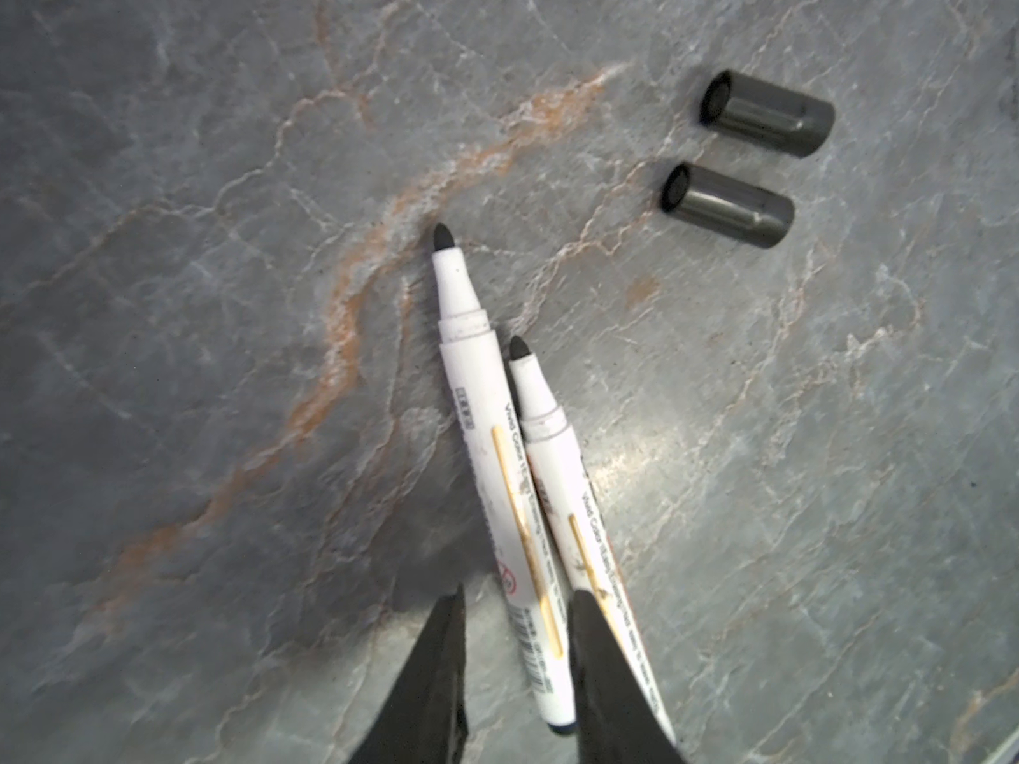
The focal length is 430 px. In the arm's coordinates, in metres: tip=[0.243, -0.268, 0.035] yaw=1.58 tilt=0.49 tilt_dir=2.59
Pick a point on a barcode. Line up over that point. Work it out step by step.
Barcode: at (520, 619)
Going straight down, the gripper lands at: (480, 571)
Gap right in the picture ≈ 0.008 m
Gap up in the picture ≈ -0.008 m
Picture right, in the arm's axes = (cos(yaw), sin(yaw)) = (cos(1.58), sin(1.58)) = (-0.009, 1.000)
Picture up, in the arm's axes = (-sin(yaw), cos(yaw)) = (-1.000, -0.009)
Move = gap right × picture right + gap up × picture up = 0.008 × (-0.009, 1.000) + (-0.008) × (-1.000, -0.009) = (0.008, 0.008) m
New position = tip + move = (0.243, -0.268) + (0.008, 0.008) = (0.251, -0.260) m
Length of the move = √(0.008² + 0.008²) = 0.011 m
Lined up before the move (within 0.02 m)? 0.011 < 0.02, so yes
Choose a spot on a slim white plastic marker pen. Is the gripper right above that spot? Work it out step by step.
Slim white plastic marker pen: at (469, 338)
Going straight down, the gripper lands at: (480, 571)
Gap right in the picture ≈ -0.005 m
Gap up in the picture ≈ 0.058 m
Picture right, in the arm's axes = (cos(yaw), sin(yaw)) = (cos(1.58), sin(1.58)) = (-0.009, 1.000)
Picture up, in the arm's axes = (-sin(yaw), cos(yaw)) = (-1.000, -0.009)
Move = gap right × picture right + gap up × picture up = -0.005 × (-0.009, 1.000) + 0.058 × (-1.000, -0.009) = (-0.058, -0.006) m
New position = tip + move = (0.243, -0.268) + (-0.058, -0.006) = (0.185, -0.274) m
Length of the move = √((-0.058)² + (-0.006)²) = 0.058 m
Lined up (within 0.02 m)? 0.058 ≥ 0.02, so no
